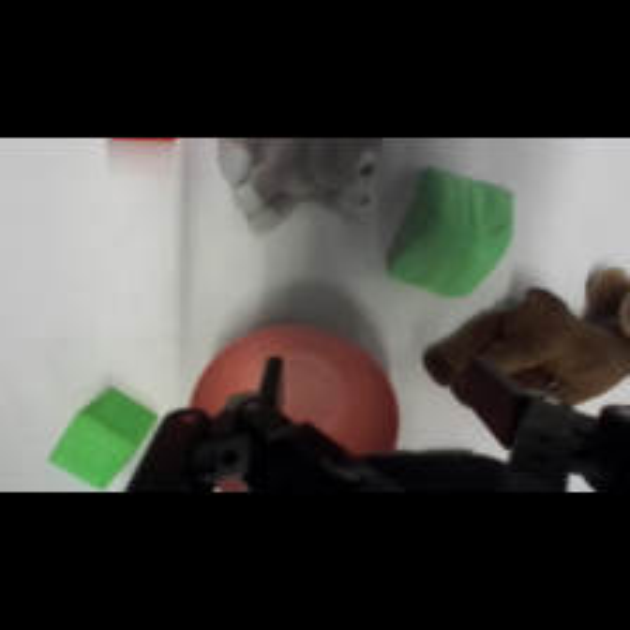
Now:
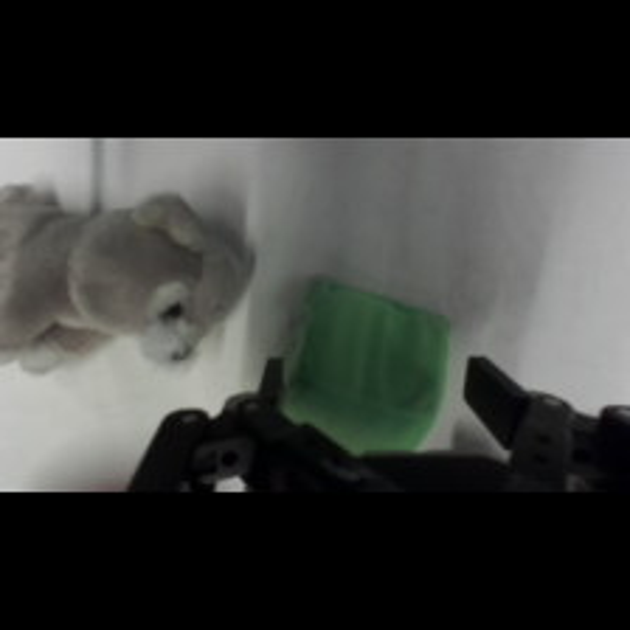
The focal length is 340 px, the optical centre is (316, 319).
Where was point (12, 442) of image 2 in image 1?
[218, 291]
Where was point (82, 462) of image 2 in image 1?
[264, 303]
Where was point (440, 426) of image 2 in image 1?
[499, 269]
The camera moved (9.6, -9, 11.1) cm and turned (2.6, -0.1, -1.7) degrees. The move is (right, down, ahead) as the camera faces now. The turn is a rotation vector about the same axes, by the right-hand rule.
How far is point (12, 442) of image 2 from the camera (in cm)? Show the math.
In image 1: (218, 291)
Lens distortion: small
Without the rotation = (218, 291) rotated by (-2.6, 0.1, 1.7) degrees = (220, 304)
Shift in x = 220 − 12 = 208 px
Pixels from centre = 220 − 316 = -96 px
Depth = (focal length × move right − pixels from centre × move ahead) ÷ shift = (340 × 9.6 − (-96) × 11.1) ÷ 208 = (3264 − (-1065.6)) ÷ 208 = 4329.6 ÷ 208 = 20.8 cm
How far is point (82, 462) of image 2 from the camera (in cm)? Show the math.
In image 1: (264, 303)
Lens distortion: small
Without the rotation = (264, 303) rotated by (-2.6, 0.1, 1.7) degrees = (265, 317)
Shift in x = 265 − 82 = 183 px
Pixels from centre = 265 − 316 = -51 px
Depth = (focal length × move right − pixels from centre × move ahead) ÷ shift = (340 × 9.6 − (-51) × 11.1) ÷ 183 = (3264 − (-566.1)) ÷ 183 = 3830.1 ÷ 183 = 20.9 cm
